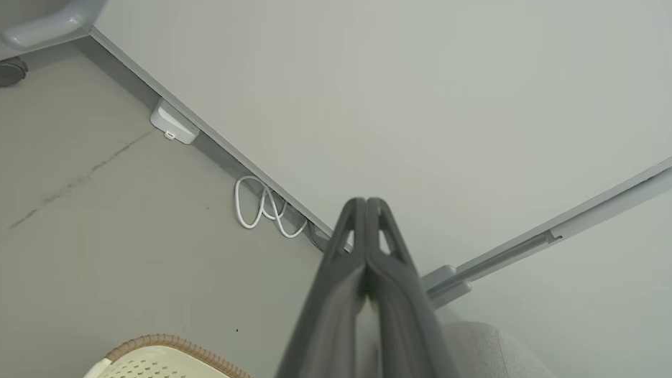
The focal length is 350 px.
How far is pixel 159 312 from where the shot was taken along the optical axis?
0.56 metres

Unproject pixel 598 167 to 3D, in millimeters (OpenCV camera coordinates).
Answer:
(556, -46, 681)

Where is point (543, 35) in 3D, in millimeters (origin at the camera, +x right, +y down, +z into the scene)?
(359, -267, 563)

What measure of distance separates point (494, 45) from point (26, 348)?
79.0cm

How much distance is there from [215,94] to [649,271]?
1.12m

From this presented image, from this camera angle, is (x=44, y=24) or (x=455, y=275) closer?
(x=44, y=24)

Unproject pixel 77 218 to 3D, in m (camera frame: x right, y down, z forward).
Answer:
(-0.383, 0.043, 0.556)

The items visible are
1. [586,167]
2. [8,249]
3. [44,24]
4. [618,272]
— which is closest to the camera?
[8,249]

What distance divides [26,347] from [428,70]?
695mm

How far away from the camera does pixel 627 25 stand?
530 mm

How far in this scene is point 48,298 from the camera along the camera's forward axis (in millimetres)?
476

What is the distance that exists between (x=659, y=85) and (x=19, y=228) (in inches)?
41.24

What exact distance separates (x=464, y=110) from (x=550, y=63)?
169 mm

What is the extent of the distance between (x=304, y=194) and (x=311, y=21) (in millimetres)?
373

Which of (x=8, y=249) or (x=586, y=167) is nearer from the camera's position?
(x=8, y=249)

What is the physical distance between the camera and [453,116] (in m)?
0.67

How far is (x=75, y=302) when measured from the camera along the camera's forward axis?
0.49m

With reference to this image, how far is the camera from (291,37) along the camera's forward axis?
63.5cm

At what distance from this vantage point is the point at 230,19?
0.63 metres

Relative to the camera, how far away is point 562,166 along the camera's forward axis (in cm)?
69.4

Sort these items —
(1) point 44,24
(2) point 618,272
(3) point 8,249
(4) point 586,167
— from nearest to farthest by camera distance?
(3) point 8,249
(1) point 44,24
(4) point 586,167
(2) point 618,272

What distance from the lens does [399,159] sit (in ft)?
2.43

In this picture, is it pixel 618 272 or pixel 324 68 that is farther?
pixel 618 272
